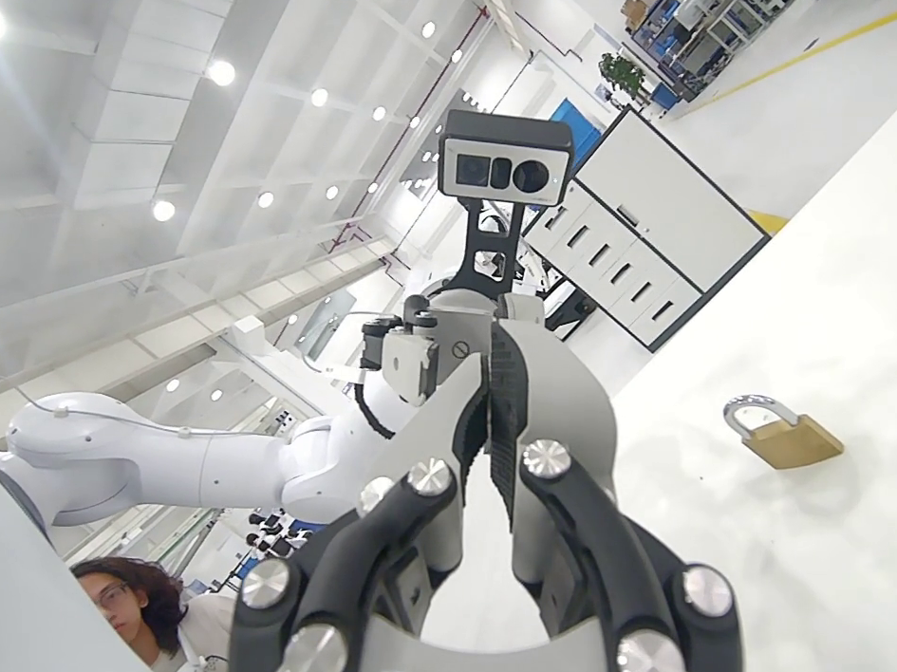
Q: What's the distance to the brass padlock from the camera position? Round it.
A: 0.27 m.
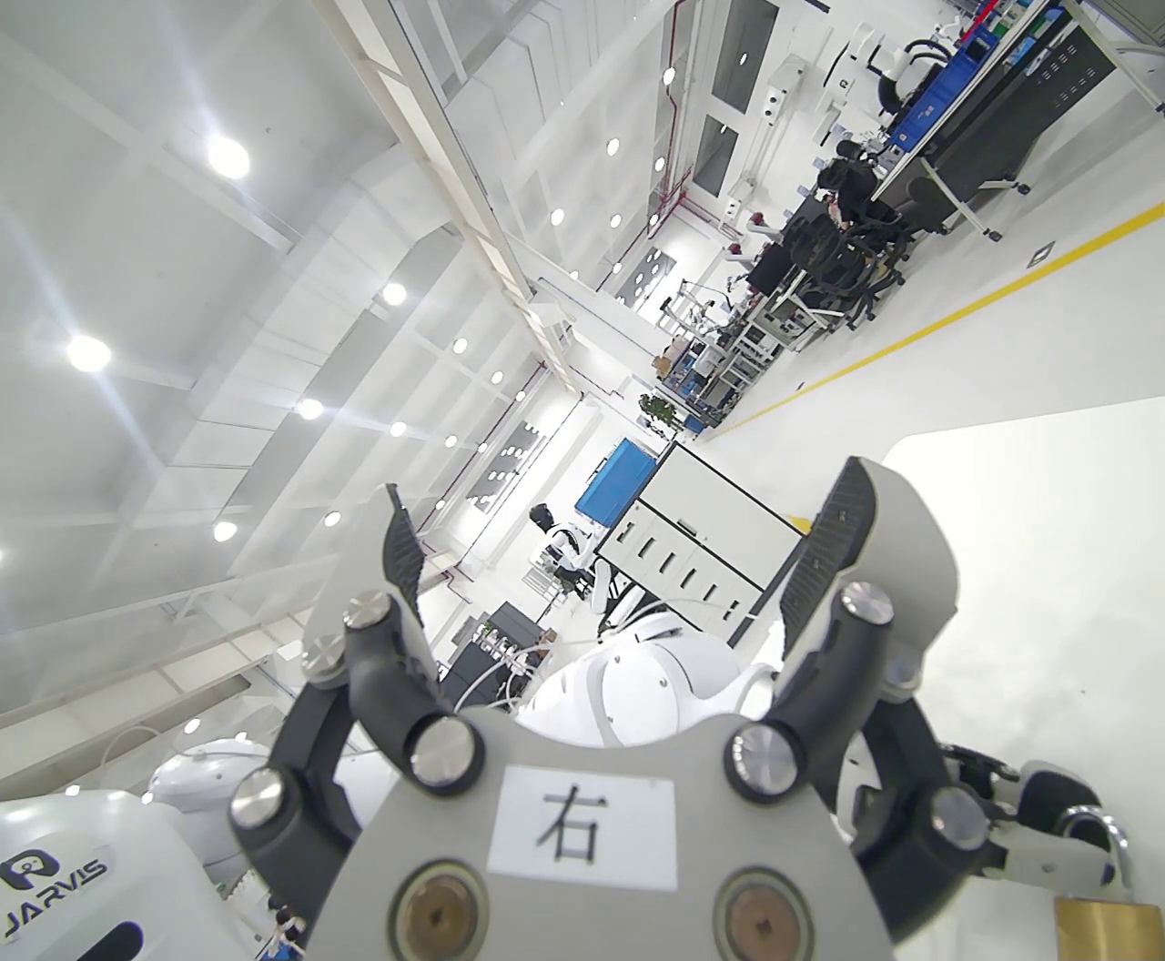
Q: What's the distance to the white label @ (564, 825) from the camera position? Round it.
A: 0.06 m.
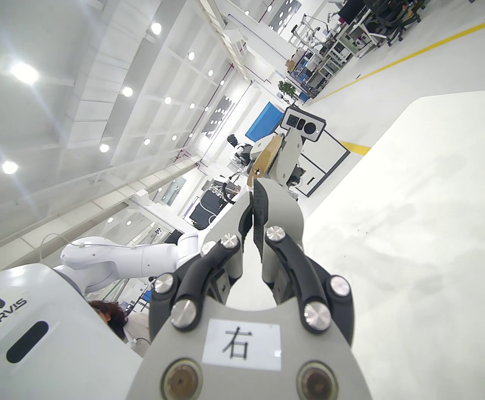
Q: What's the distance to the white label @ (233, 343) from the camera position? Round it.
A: 0.05 m.
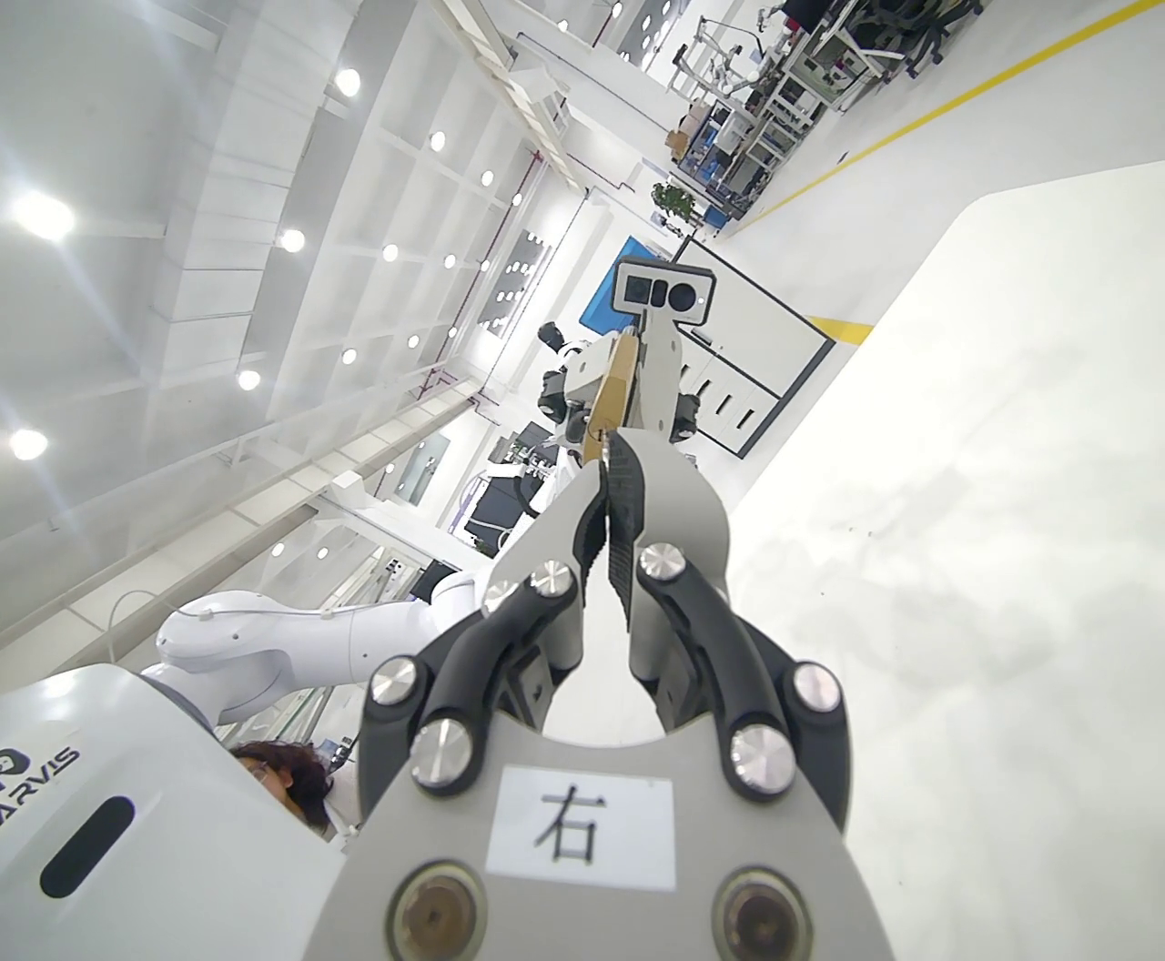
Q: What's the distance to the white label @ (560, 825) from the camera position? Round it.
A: 0.05 m.
